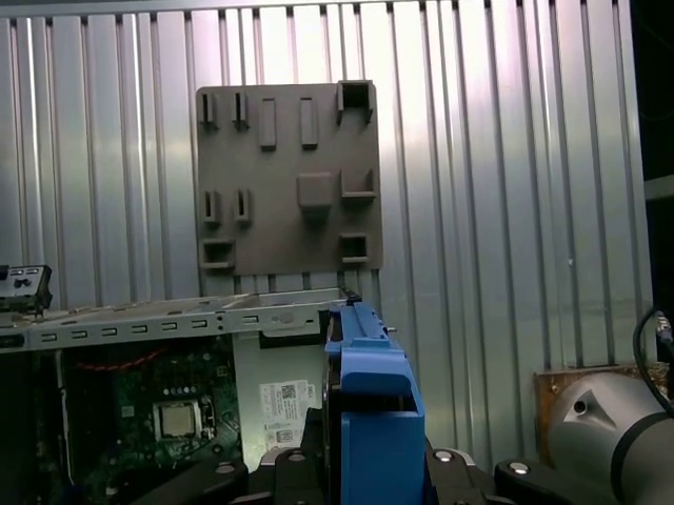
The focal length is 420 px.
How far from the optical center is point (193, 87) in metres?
0.48

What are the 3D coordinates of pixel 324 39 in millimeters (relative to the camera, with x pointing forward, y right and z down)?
(488, -15, -257)

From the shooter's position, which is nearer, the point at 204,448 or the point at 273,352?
the point at 273,352

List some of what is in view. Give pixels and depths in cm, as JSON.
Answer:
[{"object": "blue bracket", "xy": [369, 404], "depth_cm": 10.9}]

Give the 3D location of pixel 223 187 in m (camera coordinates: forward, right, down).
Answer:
(0.469, -0.128, -0.079)

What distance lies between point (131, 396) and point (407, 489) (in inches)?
17.16

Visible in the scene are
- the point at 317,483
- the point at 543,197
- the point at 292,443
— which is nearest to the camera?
the point at 317,483

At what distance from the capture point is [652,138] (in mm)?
1319

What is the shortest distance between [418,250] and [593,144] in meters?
0.25

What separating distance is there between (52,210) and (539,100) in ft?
1.92

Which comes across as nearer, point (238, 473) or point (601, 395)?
point (238, 473)

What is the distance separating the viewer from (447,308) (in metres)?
0.49

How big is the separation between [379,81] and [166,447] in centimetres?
47.9

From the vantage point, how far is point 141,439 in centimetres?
45.1

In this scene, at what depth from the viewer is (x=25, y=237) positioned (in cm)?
46.9

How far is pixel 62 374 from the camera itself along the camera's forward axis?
15.10 inches

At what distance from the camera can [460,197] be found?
1.609 feet

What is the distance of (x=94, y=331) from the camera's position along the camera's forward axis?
302mm
